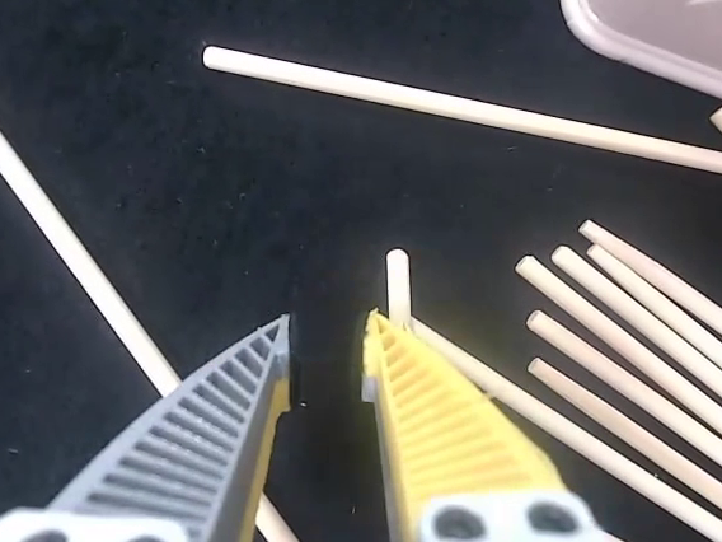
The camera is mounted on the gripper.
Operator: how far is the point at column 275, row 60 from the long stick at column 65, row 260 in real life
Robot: 7.8cm
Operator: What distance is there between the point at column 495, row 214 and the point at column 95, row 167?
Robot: 11.0cm
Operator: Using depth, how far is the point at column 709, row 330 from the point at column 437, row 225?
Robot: 8.0cm
